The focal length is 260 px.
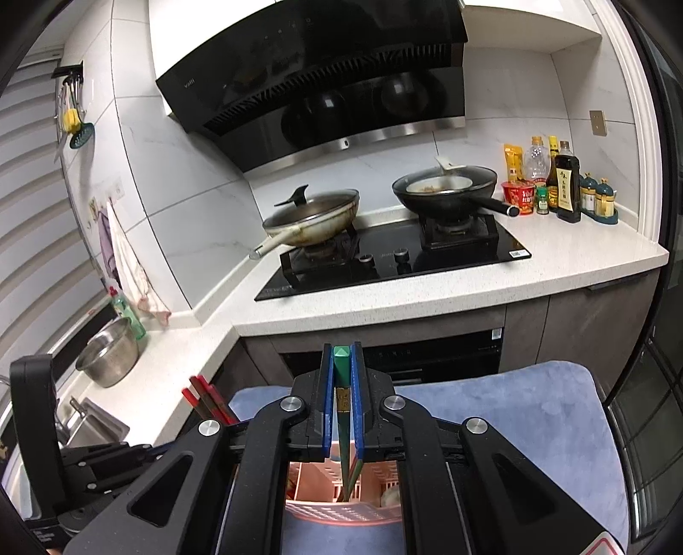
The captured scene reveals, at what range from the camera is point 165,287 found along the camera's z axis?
0.662 m

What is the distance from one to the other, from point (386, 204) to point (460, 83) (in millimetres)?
568

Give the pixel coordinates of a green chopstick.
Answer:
[342,427]

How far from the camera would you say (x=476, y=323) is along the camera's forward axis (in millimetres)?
545

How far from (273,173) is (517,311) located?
1.015 m

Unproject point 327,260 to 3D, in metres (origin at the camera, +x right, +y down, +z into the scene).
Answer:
(-0.050, -0.081, 0.810)

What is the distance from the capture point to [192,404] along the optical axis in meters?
0.214

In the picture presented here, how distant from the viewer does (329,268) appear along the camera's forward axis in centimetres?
78.1

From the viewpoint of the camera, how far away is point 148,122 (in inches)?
20.20

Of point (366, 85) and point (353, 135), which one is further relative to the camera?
point (353, 135)

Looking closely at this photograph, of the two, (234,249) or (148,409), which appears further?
(234,249)

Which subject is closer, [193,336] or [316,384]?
[316,384]

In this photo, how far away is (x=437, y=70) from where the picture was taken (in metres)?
0.570

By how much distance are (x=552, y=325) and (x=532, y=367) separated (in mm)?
259

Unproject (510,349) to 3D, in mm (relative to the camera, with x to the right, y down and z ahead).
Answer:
(430, 159, 569)

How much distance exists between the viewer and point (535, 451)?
23.4 cm

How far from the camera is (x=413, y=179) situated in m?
0.792

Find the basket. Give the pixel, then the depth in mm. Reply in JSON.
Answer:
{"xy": [341, 515], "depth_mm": 194}

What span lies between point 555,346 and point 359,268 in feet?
1.980
